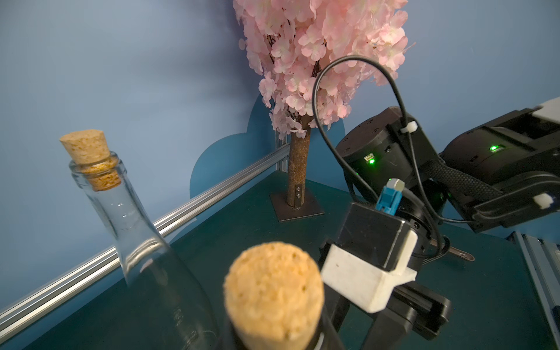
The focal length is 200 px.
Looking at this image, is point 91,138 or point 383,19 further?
point 383,19

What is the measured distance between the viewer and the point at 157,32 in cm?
36.7

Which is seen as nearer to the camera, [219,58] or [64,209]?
[64,209]

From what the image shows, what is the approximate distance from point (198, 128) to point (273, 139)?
33.2 cm

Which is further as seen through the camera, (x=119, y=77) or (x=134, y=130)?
(x=134, y=130)

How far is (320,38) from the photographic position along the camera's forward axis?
31.4 cm

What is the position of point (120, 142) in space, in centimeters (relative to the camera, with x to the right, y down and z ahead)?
(-29.6, -8.6, 37.1)

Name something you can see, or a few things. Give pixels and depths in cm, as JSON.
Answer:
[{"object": "pink blossom tree", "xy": [318, 55], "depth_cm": 32.7}]

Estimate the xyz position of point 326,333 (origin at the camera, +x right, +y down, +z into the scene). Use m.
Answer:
(0.016, 0.043, 0.063)

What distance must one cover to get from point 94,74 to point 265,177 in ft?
1.749

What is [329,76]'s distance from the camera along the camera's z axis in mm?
388

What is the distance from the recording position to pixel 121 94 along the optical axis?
1.152ft

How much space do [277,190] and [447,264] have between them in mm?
482

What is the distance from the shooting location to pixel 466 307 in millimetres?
368

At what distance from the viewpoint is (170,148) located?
1.480 ft

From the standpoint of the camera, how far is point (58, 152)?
311mm

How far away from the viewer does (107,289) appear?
16.11 inches

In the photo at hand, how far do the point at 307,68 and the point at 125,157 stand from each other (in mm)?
392
